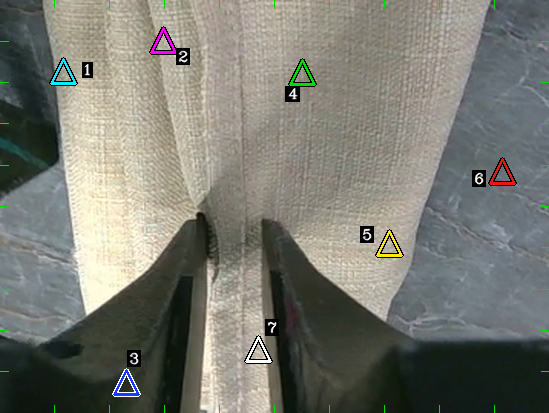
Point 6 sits 16.5 centimetres from the camera.
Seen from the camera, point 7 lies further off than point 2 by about 6.0 centimetres.
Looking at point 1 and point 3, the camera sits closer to point 3.
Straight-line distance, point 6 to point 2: 9.9 centimetres.
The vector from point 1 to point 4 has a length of 5.6 centimetres.
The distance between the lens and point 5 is 16.3 centimetres.
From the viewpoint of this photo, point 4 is 13.0 centimetres away.
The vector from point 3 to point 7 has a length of 14.0 centimetres.
